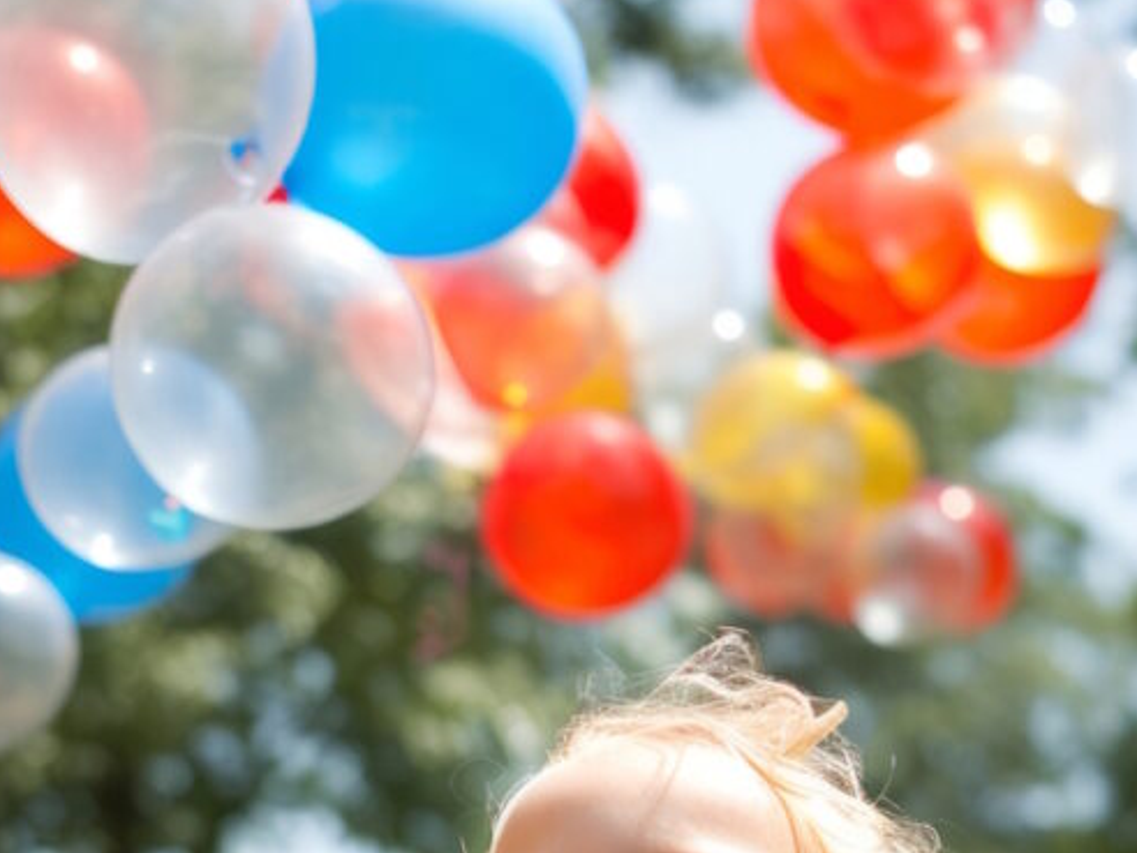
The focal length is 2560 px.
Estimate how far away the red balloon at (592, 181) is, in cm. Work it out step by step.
Edge pixels: (595, 108), (606, 270)
Real span ≈ 32.5 cm
Span in pixels = √((606 − 595)² + (270 − 108)²) = 162 px
Distance from the camera = focal length × real span ÷ span in pixels = 2560 × 32.5 ÷ 162 = 513.6 cm
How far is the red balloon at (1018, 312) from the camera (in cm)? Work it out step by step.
Edge pixels: (937, 341), (1099, 270)
Real span ≈ 37.6 cm
Span in pixels = √((1099 − 937)² + (341 − 270)²) = 177 px
Distance from the camera = focal length × real span ÷ span in pixels = 2560 × 37.6 ÷ 177 = 543.8 cm
